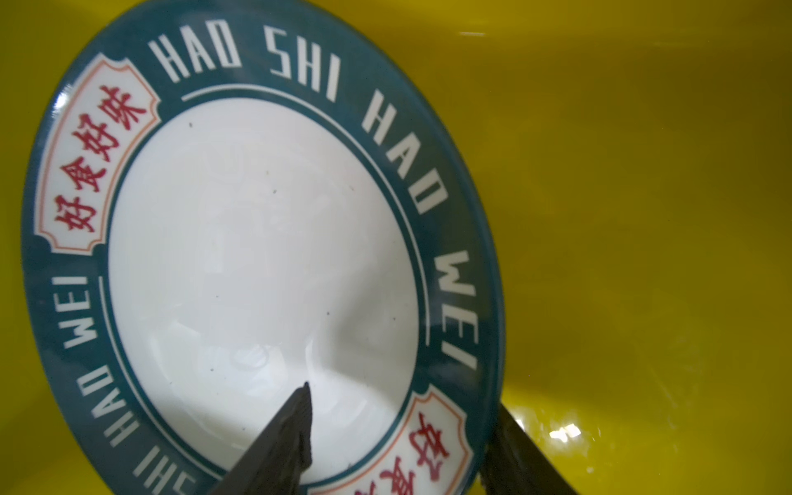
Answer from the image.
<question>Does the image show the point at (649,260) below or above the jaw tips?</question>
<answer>Above</answer>
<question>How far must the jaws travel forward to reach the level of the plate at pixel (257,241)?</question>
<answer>37 millimeters</answer>
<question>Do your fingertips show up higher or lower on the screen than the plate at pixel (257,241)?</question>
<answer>Lower</answer>
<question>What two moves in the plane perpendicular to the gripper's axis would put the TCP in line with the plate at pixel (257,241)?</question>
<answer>Left 50 millimeters and up 39 millimeters</answer>
